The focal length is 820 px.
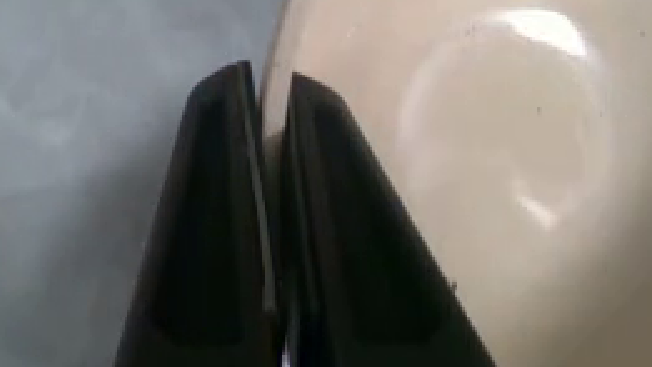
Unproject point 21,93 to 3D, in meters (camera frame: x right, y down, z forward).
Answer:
(-0.254, -0.075, 0.646)

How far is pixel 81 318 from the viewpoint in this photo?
26.44 inches

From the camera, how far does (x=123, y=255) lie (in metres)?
0.679

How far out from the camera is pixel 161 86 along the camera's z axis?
0.671 m

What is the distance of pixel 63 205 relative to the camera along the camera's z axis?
0.661 metres

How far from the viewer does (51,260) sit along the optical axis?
0.663 metres

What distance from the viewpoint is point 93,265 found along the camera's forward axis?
2.199 ft

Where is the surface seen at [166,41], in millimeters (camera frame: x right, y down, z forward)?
(-136, -121, 669)

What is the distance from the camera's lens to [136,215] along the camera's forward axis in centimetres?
67.8

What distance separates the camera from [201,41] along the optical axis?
2.216ft

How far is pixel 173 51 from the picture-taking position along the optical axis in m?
0.671
